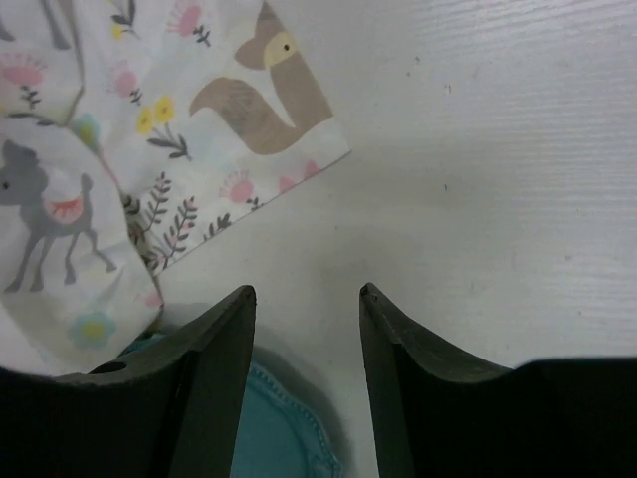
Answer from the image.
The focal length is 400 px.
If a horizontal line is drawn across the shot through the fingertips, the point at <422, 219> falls above it.
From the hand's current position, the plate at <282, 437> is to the left.
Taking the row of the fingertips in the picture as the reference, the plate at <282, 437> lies below it.
